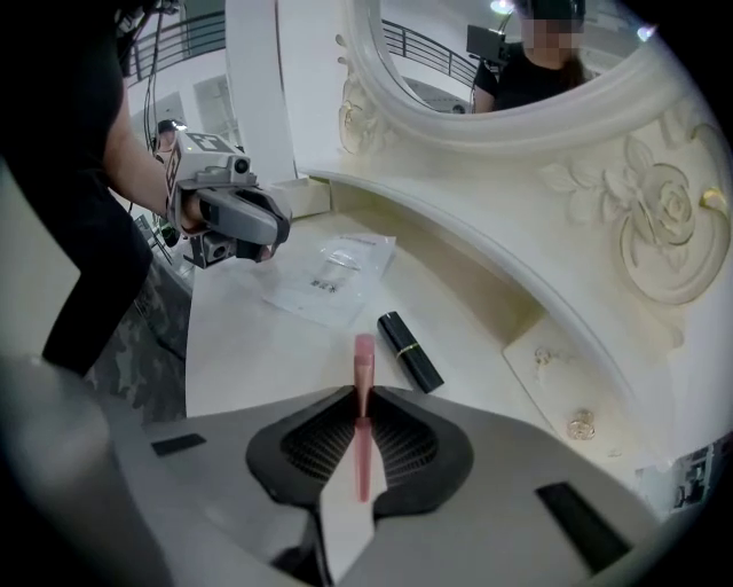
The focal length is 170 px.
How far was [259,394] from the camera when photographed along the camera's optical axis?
0.127 meters

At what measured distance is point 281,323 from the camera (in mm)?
172

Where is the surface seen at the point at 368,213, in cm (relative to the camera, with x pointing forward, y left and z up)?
(34.5, -0.4, 17.9)

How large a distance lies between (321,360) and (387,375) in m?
0.060

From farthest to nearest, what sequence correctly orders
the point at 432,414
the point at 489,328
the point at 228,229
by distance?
the point at 489,328 → the point at 228,229 → the point at 432,414

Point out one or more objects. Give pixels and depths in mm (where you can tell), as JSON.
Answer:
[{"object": "black lipstick", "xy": [411, 351], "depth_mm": 131}, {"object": "slim pink makeup stick", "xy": [362, 377]}]

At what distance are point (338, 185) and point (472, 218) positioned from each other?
0.298 metres

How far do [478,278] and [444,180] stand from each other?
15.6 cm

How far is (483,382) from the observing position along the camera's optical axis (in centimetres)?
12.8

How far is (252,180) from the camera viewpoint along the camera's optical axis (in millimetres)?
169

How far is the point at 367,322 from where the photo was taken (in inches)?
6.79

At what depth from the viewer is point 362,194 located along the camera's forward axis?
0.356 metres

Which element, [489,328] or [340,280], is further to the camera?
[340,280]

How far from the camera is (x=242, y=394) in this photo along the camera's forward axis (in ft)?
0.411

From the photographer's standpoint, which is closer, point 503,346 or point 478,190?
point 503,346

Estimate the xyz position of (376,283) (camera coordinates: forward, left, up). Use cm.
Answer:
(20.7, -1.2, 1.7)

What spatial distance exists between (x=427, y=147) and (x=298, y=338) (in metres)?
0.316

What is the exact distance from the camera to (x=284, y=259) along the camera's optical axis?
246 mm
